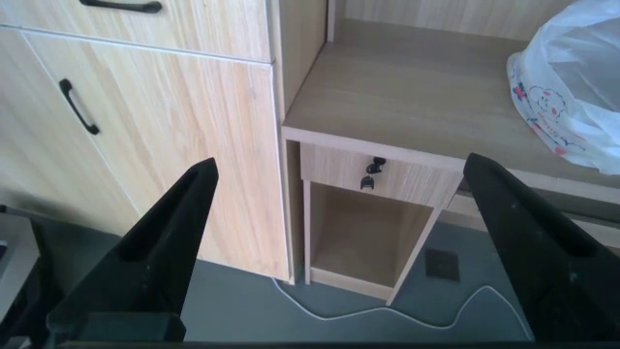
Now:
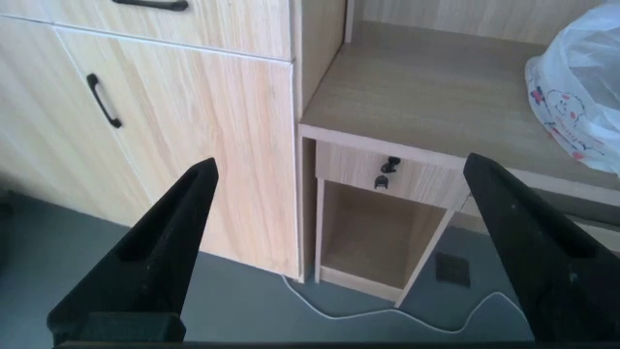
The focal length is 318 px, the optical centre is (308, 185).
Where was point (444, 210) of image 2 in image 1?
[431, 209]
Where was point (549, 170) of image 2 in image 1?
[533, 166]
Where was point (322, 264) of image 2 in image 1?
[311, 265]
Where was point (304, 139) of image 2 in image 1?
[288, 141]
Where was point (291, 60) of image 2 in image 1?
[270, 62]
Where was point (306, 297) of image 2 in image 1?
[297, 299]
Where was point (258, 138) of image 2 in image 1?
[240, 141]
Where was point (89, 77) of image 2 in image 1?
[62, 82]
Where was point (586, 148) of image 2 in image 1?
[568, 144]
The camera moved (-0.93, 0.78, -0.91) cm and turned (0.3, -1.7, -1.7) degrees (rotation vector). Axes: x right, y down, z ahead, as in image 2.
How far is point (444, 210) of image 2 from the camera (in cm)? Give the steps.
Match in image 1: (431, 209)
Lens distortion: small
With the camera's turn undone = (431, 209) rotated by (-0.3, 1.7, 1.7) degrees = (441, 215)
Disparity in y = 215 - 210 = 5 px, too small to triangulate
Depth: about 63.3 cm
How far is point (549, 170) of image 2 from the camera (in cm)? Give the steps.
Match in image 1: (533, 166)
Lens distortion: small
With the camera's turn undone = (533, 166) rotated by (-0.3, 1.7, 1.7) degrees = (548, 174)
Disparity in y = 174 - 170 = 4 px, too small to triangulate
Depth: about 47.0 cm
